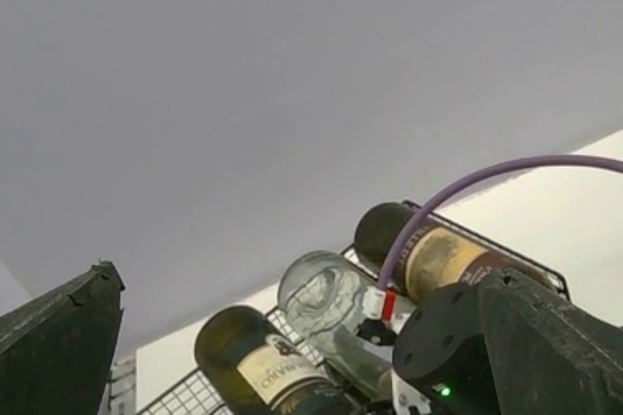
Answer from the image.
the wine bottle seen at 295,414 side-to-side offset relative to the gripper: left 0.8 in
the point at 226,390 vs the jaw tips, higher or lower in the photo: lower
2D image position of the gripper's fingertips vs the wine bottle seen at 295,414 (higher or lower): higher
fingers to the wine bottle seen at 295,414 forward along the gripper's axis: 4.0 in
